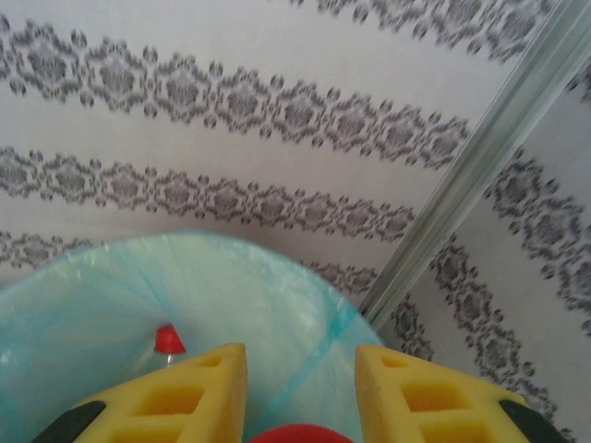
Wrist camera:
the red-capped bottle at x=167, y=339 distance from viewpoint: 30.7 cm
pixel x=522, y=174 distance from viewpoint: 38.5 cm
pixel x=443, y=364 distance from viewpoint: 47.2 cm
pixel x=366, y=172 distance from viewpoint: 44.8 cm
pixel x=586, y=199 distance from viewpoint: 31.6 cm
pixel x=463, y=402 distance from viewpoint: 6.8 cm
